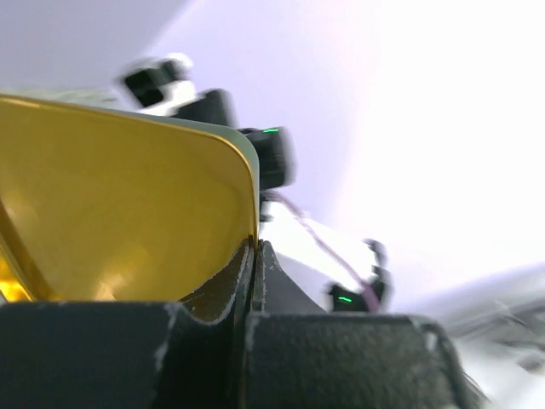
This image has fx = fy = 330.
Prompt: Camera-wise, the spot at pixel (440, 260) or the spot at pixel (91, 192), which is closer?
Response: The spot at pixel (91, 192).

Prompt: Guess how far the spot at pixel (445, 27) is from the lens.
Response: 0.677 m.

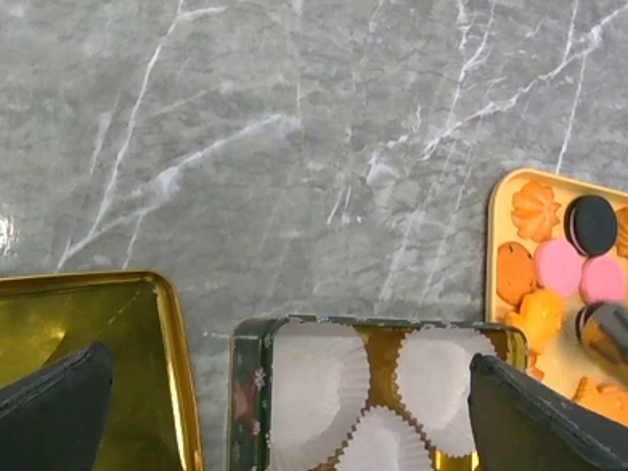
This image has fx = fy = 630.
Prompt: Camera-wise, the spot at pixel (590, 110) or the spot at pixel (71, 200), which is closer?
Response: The spot at pixel (71, 200).

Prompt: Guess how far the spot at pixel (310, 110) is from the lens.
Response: 0.392 m.

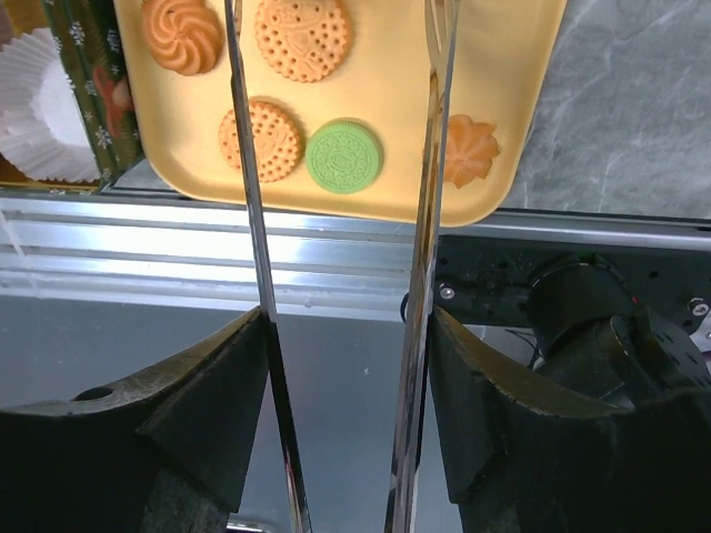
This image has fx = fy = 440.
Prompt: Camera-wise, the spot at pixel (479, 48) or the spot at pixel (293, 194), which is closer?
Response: The spot at pixel (479, 48).

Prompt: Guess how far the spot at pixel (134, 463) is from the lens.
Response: 0.063 m.

